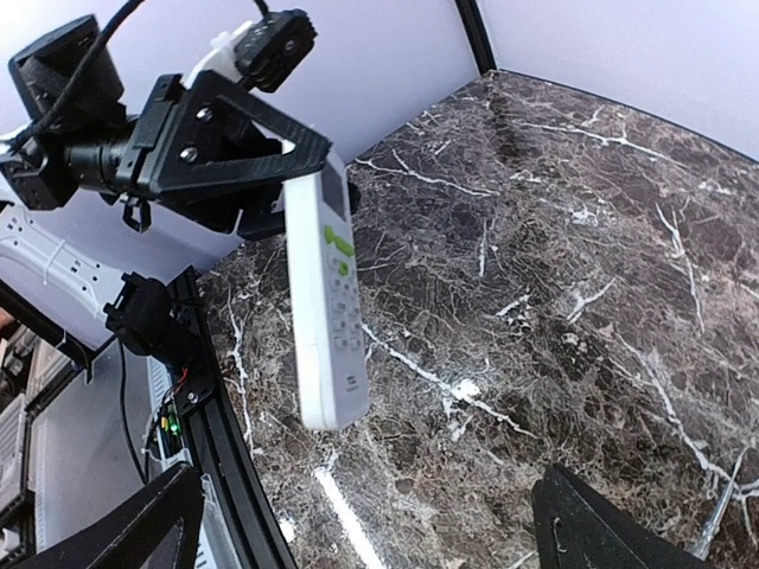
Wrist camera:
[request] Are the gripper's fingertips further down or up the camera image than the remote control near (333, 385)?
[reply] Down
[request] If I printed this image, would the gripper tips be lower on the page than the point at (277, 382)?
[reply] Yes
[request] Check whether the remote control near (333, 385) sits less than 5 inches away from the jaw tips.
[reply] Yes
